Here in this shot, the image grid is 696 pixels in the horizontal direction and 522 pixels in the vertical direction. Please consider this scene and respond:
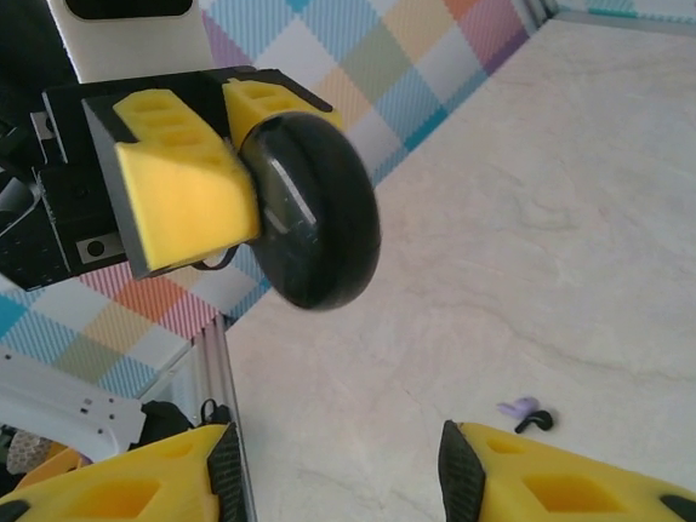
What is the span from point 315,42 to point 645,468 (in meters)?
0.626

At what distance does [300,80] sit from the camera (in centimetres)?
69.9

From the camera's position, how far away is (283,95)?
0.514 feet

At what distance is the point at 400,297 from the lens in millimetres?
583

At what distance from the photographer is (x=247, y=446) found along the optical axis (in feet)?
1.976

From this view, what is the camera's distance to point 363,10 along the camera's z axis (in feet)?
2.231

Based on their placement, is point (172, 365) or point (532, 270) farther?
point (172, 365)

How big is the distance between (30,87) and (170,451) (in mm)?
218

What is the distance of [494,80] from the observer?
71.6 cm

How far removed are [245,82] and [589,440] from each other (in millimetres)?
358

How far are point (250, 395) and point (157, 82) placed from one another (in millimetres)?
561

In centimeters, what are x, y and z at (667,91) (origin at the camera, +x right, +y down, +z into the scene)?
(33.1, -17.6, 50.5)

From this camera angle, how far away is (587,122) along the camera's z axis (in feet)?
1.804

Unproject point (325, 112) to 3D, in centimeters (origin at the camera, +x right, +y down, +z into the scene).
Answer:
(-0.7, -4.7, 15.0)

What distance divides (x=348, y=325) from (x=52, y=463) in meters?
0.625

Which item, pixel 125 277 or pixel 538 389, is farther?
pixel 125 277

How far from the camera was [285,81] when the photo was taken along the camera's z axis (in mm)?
167

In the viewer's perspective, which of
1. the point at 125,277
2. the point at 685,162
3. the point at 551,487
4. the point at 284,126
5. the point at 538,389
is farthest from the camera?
the point at 125,277

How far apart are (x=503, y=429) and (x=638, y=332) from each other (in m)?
0.134

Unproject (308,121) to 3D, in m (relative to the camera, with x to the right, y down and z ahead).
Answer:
(-0.009, -0.032, 0.109)

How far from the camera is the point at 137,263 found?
0.138 m

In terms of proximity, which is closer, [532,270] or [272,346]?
[532,270]

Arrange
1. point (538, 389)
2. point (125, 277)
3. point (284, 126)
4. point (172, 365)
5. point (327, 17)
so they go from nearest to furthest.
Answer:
point (284, 126) < point (538, 389) < point (327, 17) < point (125, 277) < point (172, 365)
